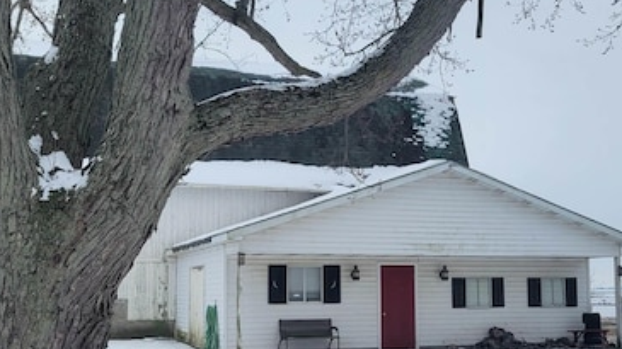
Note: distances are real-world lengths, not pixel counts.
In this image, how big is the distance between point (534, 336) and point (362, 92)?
647 inches

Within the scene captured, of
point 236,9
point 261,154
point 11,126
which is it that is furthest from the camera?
point 261,154

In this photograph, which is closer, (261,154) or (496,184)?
(496,184)

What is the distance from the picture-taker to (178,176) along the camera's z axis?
20.2ft

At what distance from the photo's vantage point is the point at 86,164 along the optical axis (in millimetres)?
6052

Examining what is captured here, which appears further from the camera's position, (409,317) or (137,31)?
(409,317)

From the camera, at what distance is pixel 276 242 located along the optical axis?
715 inches

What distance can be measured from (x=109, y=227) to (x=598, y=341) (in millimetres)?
18129

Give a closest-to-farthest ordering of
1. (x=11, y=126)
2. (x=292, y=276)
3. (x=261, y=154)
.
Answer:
1. (x=11, y=126)
2. (x=292, y=276)
3. (x=261, y=154)

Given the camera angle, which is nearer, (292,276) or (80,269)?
(80,269)

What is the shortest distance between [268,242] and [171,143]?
12.3m

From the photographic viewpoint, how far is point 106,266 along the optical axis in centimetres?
582

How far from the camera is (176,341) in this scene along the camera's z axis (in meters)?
23.5

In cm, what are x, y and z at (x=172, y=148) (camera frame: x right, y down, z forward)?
(-101, -18, 589)

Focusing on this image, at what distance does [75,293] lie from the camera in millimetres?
5784

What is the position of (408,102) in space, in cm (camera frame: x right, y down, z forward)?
(368, -270, 3001)

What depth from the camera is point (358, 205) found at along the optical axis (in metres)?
19.0

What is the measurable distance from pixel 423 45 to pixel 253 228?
11.2 m

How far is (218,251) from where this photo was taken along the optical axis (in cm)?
1890

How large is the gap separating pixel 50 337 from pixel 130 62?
2082 mm

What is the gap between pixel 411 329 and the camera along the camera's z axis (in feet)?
66.5

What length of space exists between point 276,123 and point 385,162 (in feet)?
70.1

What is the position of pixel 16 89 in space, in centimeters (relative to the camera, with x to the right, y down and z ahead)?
(-211, -61, 585)
